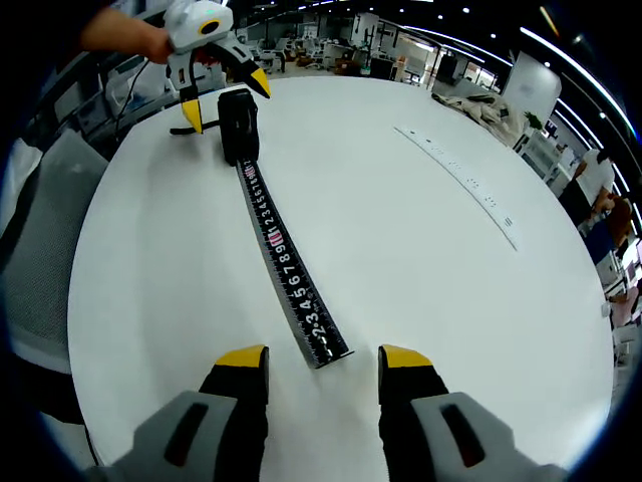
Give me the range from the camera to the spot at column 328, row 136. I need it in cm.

28.9 centimetres

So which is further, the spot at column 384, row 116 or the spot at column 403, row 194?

the spot at column 384, row 116

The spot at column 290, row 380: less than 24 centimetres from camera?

yes

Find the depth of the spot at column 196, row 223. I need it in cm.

18.3 centimetres

